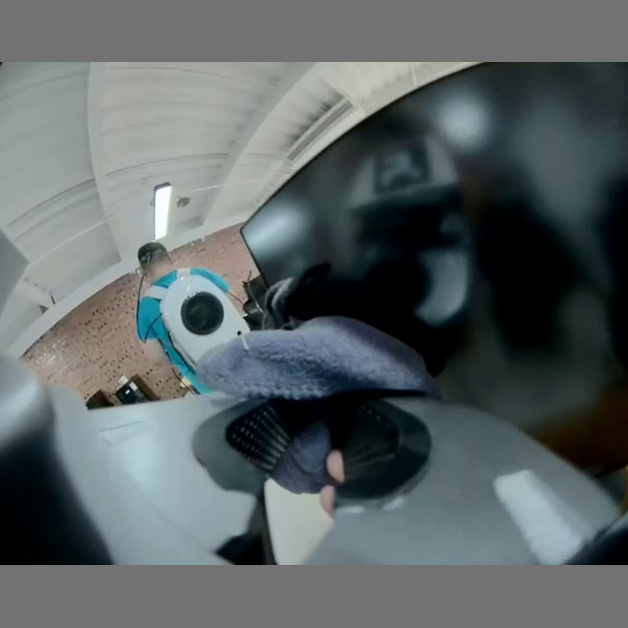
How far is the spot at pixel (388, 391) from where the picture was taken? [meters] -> 0.09 meters.
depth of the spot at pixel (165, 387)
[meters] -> 2.31 meters.
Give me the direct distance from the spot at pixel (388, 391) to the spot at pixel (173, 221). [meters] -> 3.91 meters.
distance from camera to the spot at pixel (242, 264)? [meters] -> 3.59 meters.
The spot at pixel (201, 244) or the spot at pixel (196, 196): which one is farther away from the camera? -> The spot at pixel (201, 244).
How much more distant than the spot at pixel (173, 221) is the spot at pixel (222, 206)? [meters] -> 0.59 meters.
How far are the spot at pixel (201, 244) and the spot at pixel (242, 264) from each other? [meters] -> 0.96 meters.
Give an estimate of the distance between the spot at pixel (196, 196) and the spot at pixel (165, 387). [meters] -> 3.23 meters.
